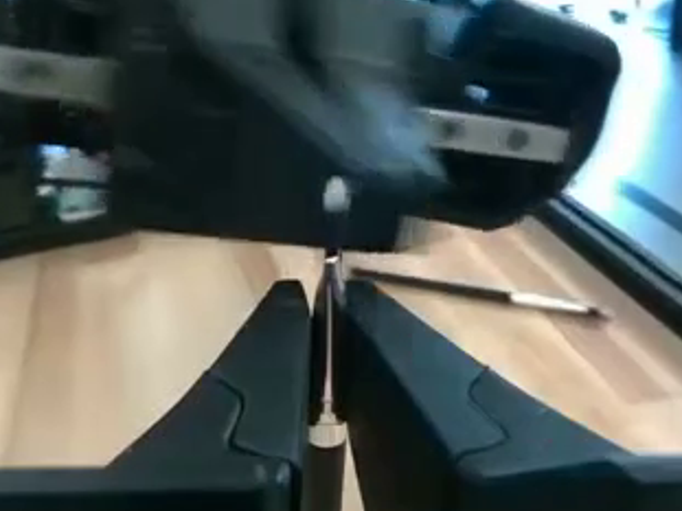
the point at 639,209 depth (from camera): 220.1 cm
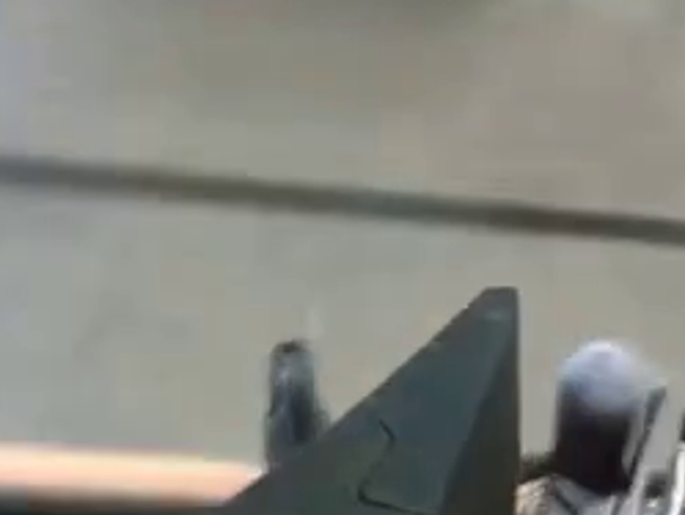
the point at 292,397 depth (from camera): 25.7 cm
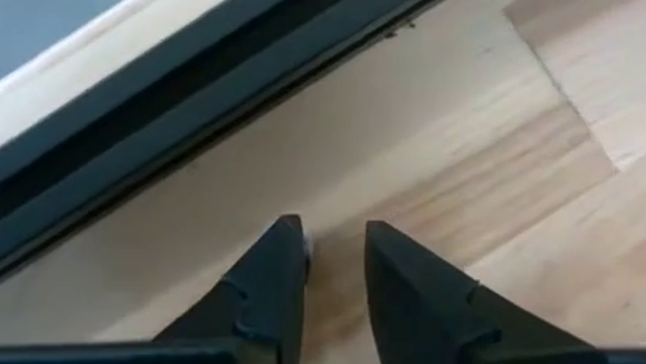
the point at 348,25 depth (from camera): 11.8 cm
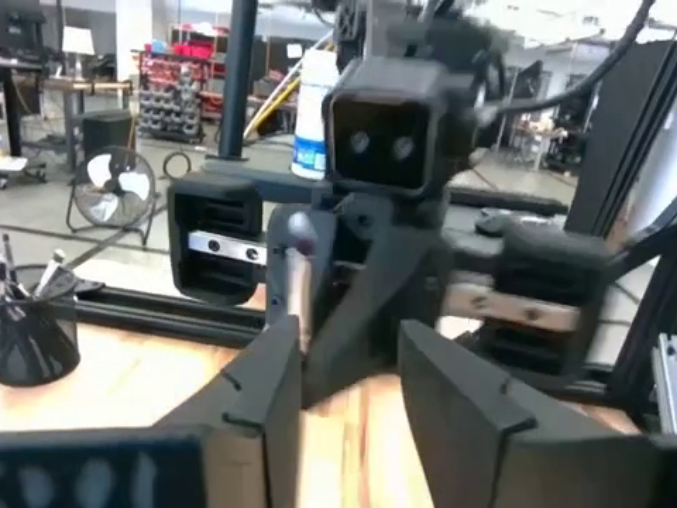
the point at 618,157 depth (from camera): 353.5 cm
